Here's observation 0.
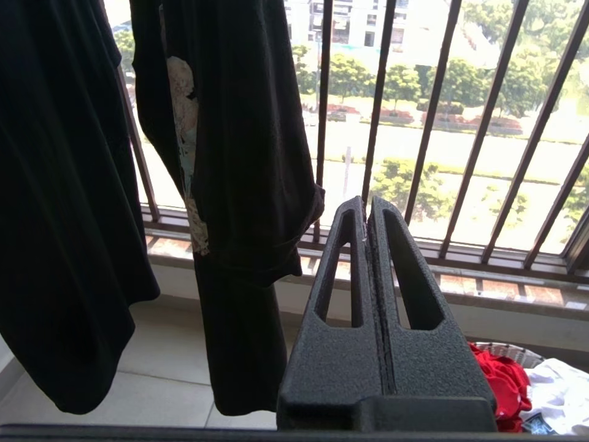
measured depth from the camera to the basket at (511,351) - 91.6 cm
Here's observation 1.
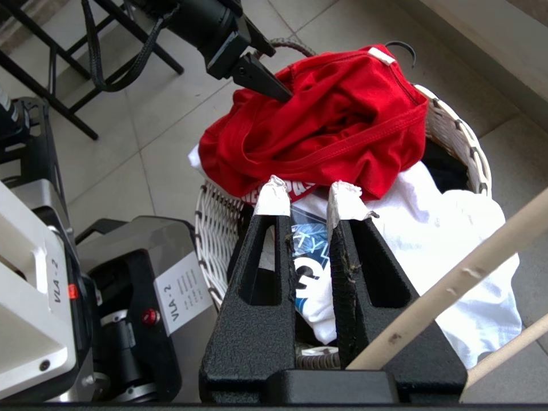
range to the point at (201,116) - 115.7 cm
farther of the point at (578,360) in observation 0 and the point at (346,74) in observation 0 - the point at (578,360) in observation 0
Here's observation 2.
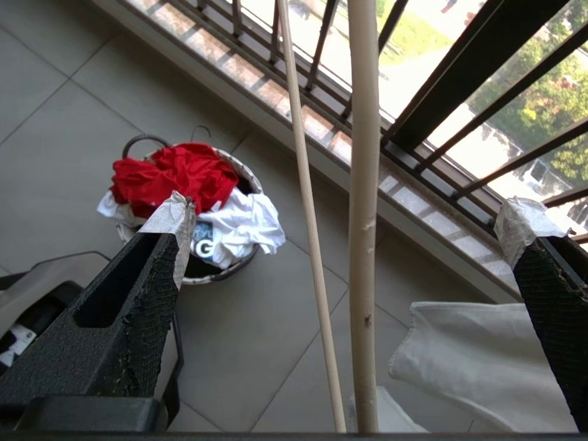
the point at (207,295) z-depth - 132.0 cm
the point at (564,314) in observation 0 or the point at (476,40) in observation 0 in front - the point at (476,40) in observation 0
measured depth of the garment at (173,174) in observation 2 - 94.4 cm
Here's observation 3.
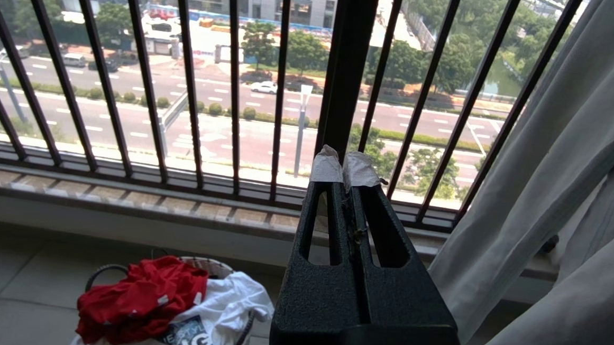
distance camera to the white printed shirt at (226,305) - 83.3 cm
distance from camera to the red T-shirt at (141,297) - 80.5 cm
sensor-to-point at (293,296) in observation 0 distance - 127.0 cm
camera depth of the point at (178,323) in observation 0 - 141.0 cm
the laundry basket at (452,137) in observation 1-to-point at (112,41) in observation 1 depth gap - 119.6 cm
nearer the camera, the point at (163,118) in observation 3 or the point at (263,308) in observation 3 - the point at (263,308) in observation 3
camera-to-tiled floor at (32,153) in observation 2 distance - 138.1 cm
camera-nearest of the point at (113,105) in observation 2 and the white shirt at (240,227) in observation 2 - the white shirt at (240,227) in observation 2
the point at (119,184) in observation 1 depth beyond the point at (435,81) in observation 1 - 41.7 cm
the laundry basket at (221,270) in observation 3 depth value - 93.7 cm
